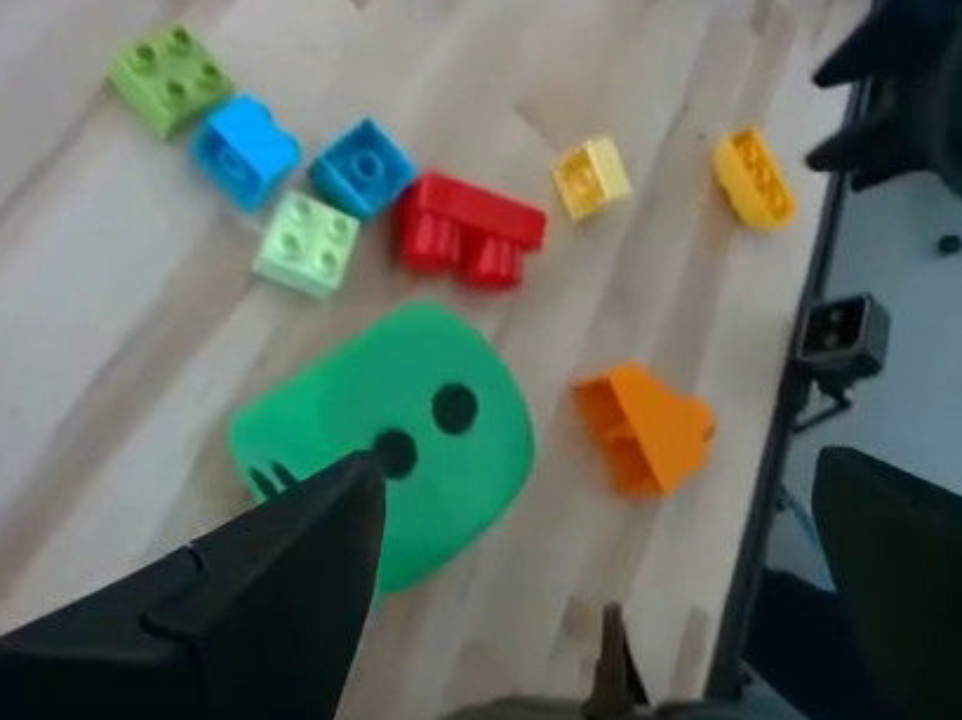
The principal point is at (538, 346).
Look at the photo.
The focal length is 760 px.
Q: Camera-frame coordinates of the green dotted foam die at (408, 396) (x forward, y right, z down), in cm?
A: [24.9, -4.2, 1.7]
